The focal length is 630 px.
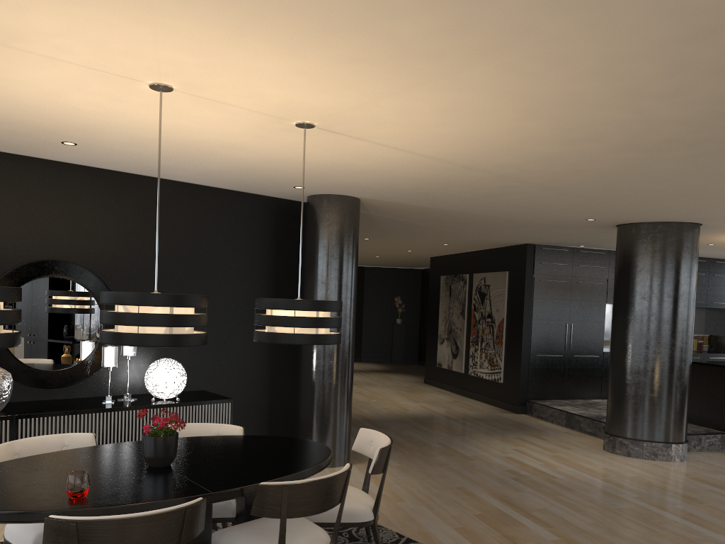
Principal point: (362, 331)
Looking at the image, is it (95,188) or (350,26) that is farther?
(95,188)

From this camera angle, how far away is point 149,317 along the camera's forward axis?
9.85 feet

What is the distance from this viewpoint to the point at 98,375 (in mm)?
5438

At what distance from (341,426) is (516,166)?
10.1 feet

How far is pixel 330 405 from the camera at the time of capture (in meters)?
6.28

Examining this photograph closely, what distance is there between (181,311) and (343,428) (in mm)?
3455

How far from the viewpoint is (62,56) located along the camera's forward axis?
2.85 meters

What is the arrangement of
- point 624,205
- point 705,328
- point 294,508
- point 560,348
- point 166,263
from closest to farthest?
1. point 294,508
2. point 166,263
3. point 624,205
4. point 560,348
5. point 705,328

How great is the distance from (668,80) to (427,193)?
319cm

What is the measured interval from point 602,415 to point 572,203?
3914 mm

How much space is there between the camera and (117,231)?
5.47 m

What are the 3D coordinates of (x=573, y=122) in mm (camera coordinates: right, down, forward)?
(1187, -1181, 3522)

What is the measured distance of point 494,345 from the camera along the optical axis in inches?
424

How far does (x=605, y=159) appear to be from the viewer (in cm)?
435

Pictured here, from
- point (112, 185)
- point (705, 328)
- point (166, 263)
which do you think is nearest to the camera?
point (112, 185)

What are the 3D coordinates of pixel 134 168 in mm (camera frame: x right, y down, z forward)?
(-1931, -1388, 5303)

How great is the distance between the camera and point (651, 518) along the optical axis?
5.16 m

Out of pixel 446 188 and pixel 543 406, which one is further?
pixel 543 406

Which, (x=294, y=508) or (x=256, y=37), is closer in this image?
(x=256, y=37)

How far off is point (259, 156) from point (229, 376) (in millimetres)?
2421

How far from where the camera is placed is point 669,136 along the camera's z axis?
147 inches

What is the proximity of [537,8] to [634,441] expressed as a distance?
20.3ft

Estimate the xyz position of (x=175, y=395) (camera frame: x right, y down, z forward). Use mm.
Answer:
(-1605, 548, 5376)
